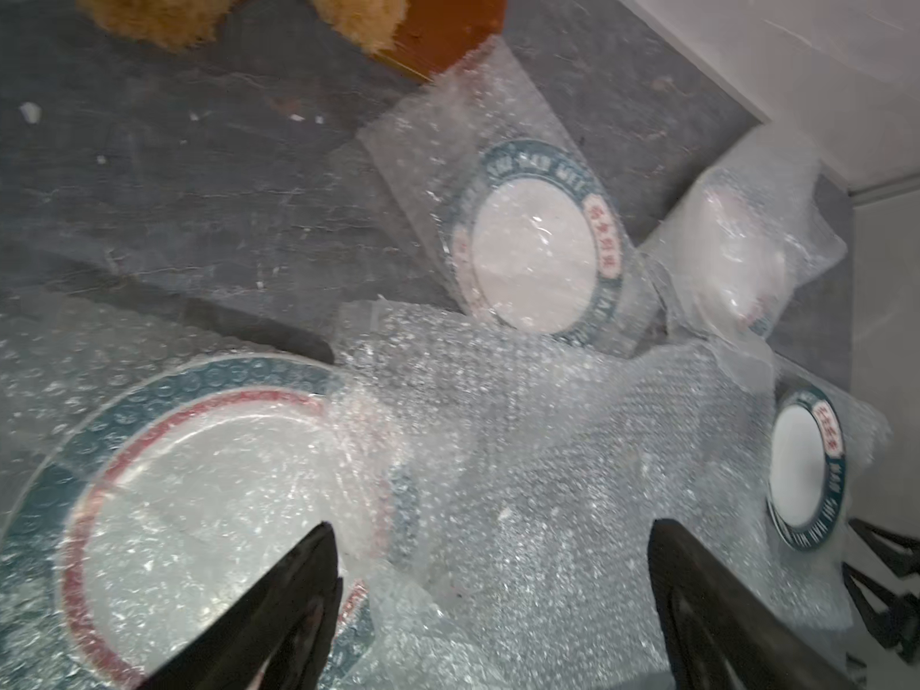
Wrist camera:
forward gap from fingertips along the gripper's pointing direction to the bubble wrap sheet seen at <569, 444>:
20.8 centimeters
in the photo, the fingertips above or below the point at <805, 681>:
above
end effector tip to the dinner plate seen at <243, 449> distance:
21.2 centimeters
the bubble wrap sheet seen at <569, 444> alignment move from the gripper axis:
right: 6.6 centimeters, down: 15.0 centimeters
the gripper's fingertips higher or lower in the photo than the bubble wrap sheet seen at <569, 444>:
lower
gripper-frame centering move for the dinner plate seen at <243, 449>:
left: 15.6 centimeters, down: 7.7 centimeters
